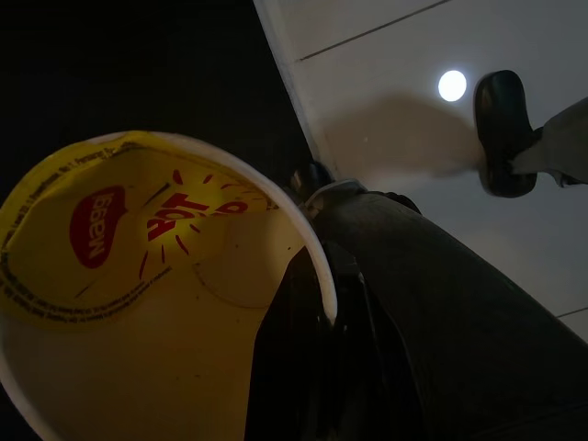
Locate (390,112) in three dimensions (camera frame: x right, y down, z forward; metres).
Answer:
(0.143, -0.165, 0.575)

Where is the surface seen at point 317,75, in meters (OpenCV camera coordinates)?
(0.030, -0.215, 0.560)

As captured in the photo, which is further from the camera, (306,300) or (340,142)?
(340,142)

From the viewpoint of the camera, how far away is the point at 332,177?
0.596 metres

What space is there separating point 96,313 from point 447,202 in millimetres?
595

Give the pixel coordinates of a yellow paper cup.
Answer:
[139,304]

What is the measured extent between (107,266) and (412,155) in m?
0.552

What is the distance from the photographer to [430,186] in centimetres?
60.7

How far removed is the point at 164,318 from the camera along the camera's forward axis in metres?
0.126

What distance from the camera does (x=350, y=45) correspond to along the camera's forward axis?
1.800 ft

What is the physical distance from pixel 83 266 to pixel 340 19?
0.548 m

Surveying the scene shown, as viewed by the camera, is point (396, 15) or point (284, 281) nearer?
point (284, 281)

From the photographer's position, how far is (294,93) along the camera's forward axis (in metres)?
0.565

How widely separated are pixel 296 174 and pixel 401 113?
187 millimetres

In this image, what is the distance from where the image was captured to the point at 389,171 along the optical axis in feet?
1.966

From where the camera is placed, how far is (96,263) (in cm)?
10.2

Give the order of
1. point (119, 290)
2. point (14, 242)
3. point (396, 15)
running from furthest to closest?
1. point (396, 15)
2. point (119, 290)
3. point (14, 242)

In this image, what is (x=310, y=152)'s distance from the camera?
589 millimetres
